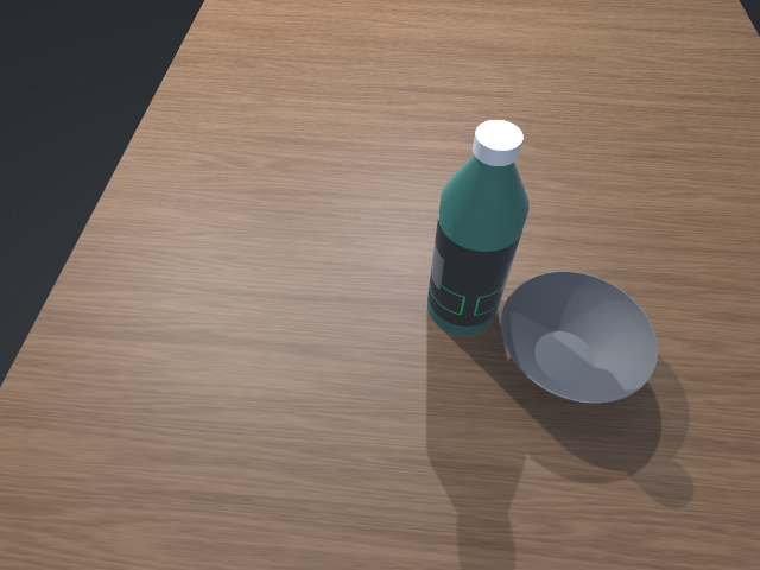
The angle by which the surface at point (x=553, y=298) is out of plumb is 42 deg.
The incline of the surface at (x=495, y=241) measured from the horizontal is 90 deg.
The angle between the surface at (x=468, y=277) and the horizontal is 90 deg.
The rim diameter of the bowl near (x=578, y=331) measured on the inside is 12 cm.
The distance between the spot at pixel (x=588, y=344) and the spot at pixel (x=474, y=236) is 17 cm.
